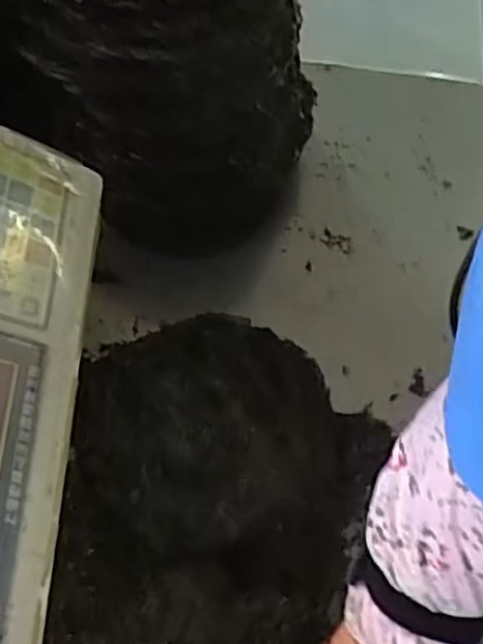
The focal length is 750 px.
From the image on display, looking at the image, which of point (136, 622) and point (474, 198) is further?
point (474, 198)

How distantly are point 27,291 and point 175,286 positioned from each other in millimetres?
268

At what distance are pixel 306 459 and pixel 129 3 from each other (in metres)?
0.349

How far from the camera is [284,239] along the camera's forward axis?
0.698 m

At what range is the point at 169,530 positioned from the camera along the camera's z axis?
21.09 inches

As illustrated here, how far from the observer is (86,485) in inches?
21.62

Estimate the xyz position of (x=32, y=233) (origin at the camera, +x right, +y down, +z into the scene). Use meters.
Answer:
(-0.123, -0.052, 0.438)

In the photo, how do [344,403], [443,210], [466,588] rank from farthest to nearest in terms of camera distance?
1. [443,210]
2. [344,403]
3. [466,588]

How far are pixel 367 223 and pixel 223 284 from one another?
0.152 metres

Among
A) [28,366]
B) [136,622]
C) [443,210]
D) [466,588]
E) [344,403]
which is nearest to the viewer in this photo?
[466,588]

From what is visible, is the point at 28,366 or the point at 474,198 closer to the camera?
the point at 28,366

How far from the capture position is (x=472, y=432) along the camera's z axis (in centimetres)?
30.9

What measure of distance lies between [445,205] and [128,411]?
1.219 ft

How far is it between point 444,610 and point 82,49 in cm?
40.6

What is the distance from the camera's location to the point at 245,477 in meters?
0.554

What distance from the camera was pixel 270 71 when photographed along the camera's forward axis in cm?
58.0

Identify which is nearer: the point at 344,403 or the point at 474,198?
the point at 344,403

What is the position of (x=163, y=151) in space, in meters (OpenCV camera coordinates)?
(-0.061, -0.133, 0.582)

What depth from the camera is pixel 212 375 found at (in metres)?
0.598

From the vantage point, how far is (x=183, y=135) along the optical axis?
56.7cm

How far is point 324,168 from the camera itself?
2.438 ft

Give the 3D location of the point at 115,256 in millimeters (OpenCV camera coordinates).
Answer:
(-113, -58, 665)
